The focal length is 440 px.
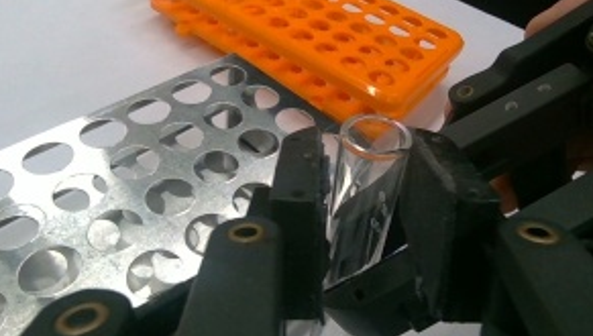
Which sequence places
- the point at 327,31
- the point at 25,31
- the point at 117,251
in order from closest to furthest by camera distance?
1. the point at 117,251
2. the point at 327,31
3. the point at 25,31

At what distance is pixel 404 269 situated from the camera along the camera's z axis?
0.091m

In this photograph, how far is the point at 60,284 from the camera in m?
0.145

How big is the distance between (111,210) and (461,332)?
0.178 metres

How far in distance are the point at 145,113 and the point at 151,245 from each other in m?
0.072

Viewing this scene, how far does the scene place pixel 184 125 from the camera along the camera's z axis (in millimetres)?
201

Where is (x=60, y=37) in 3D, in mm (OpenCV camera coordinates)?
(-188, -104, 358)

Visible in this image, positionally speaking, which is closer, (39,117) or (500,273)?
(500,273)

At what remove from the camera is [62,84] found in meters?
0.321

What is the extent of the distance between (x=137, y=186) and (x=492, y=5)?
39.91 inches

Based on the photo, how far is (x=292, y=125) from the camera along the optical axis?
0.210m

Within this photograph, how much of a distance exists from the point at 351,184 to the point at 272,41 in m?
0.237

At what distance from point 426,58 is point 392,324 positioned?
24.9cm

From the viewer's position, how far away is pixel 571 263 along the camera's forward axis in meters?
0.060

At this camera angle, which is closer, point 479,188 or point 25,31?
point 479,188

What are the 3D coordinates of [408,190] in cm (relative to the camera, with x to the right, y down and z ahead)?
(2.5, 0.5, 9.6)

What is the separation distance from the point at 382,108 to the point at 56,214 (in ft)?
0.637

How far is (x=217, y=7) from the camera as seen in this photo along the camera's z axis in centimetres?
33.0

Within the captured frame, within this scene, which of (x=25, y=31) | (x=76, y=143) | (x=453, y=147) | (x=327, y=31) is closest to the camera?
(x=453, y=147)

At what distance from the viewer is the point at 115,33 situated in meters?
0.372

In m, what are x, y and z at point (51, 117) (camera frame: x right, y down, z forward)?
(-0.161, -0.034, 0.298)

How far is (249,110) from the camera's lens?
212 millimetres

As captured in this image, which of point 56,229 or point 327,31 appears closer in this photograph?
point 56,229
